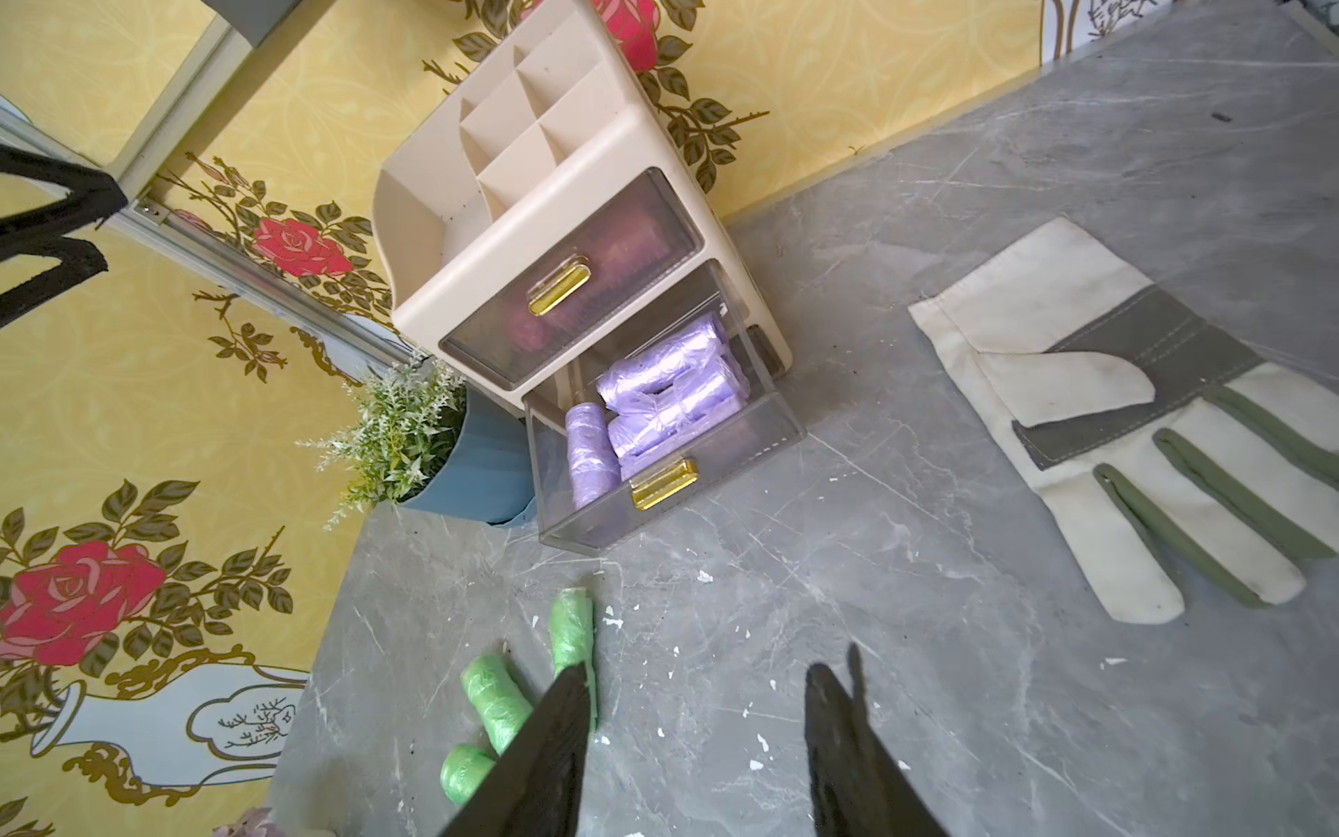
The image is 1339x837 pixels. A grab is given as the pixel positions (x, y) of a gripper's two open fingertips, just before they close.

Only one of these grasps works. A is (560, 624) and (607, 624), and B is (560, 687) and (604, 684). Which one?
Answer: A

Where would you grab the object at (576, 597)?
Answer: [[569, 671], [600, 585]]

